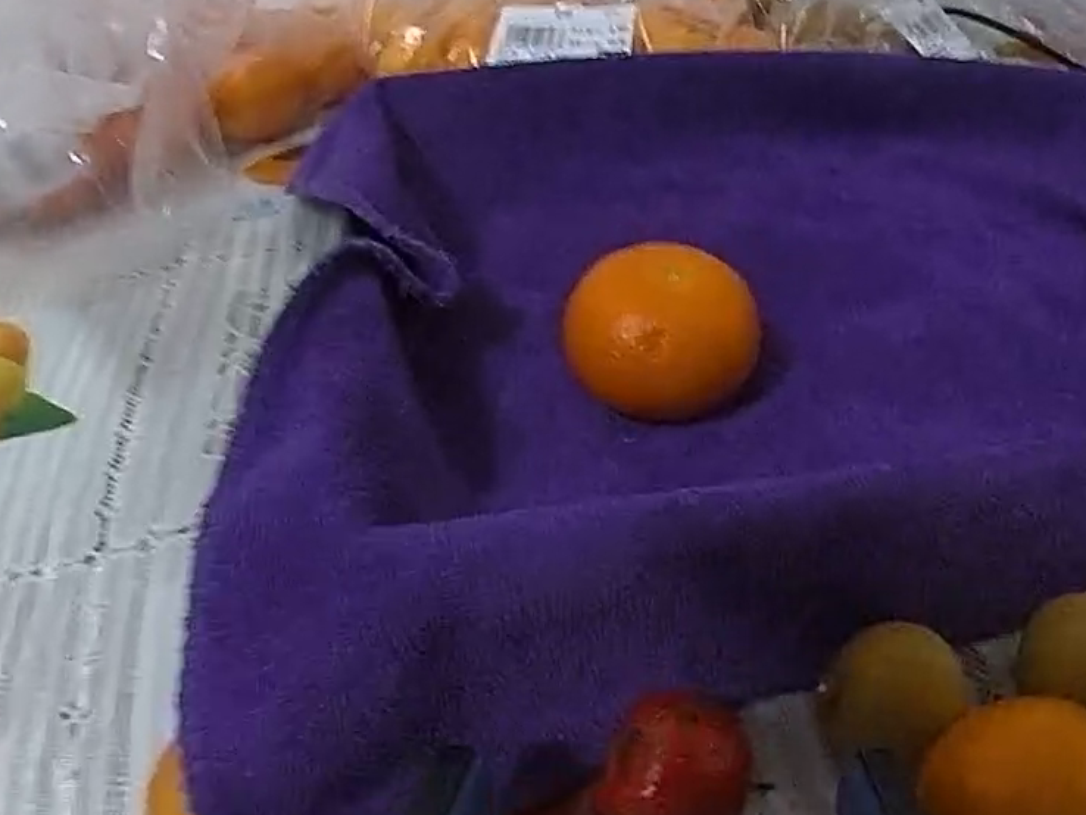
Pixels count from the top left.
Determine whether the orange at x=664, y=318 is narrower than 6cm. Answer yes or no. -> Yes.
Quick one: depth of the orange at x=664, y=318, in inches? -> 6.9
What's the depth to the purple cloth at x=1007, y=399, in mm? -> 204
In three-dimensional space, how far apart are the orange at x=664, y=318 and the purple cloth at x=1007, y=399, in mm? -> 88
